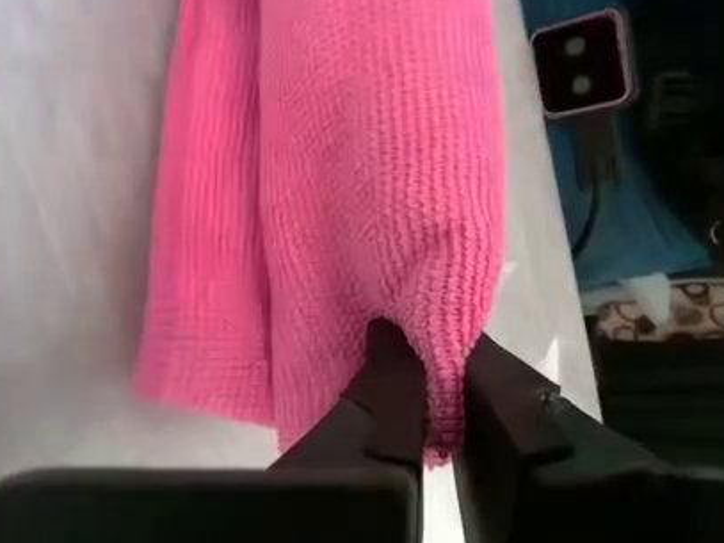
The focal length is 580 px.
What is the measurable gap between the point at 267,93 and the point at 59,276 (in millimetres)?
56

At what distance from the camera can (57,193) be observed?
0.378 ft

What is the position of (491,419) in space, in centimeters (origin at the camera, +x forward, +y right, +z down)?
(7.2, 1.6, 1.8)

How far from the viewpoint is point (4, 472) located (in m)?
0.103

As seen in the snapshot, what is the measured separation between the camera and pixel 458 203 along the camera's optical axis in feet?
0.318

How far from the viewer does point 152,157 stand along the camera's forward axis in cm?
13.1

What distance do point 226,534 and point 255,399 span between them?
85 mm

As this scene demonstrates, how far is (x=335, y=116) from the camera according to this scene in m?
0.110

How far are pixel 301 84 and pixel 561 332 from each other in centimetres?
21.0

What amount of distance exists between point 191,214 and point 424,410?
7.3 cm

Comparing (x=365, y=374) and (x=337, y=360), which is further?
(x=337, y=360)

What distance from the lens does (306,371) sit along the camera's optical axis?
0.111 m

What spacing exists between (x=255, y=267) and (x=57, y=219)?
0.039m

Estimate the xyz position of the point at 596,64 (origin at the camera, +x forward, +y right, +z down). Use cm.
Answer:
(26.8, 11.2, -9.9)

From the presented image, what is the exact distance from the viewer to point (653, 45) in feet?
0.917

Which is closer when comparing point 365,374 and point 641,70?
point 365,374

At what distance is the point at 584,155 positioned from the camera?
29.1 cm

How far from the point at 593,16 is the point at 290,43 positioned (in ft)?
0.672

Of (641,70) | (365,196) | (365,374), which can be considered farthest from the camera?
(641,70)

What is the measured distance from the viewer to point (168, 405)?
12.9 cm

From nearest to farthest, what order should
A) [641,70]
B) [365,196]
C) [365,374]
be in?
[365,374], [365,196], [641,70]

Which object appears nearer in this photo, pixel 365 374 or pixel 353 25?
pixel 365 374

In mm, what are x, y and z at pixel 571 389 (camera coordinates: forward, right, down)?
(284, 105, 58)
